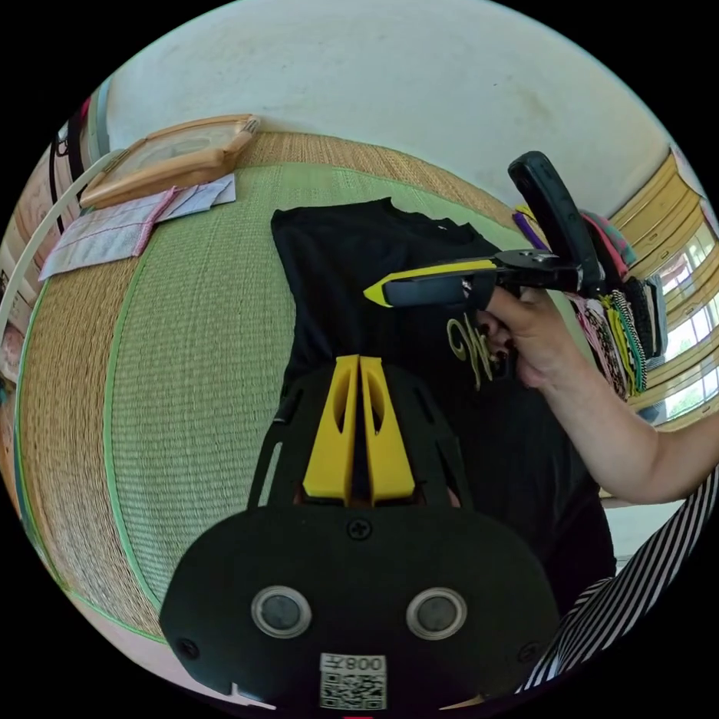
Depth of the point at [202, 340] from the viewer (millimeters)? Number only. 174
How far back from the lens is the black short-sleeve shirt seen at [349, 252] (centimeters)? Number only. 26.5
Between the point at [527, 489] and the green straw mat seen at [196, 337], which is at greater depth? point at [527, 489]
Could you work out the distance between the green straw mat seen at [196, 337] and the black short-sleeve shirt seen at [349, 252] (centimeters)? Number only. 20.8
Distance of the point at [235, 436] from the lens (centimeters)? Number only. 15.6
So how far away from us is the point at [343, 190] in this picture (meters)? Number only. 0.330
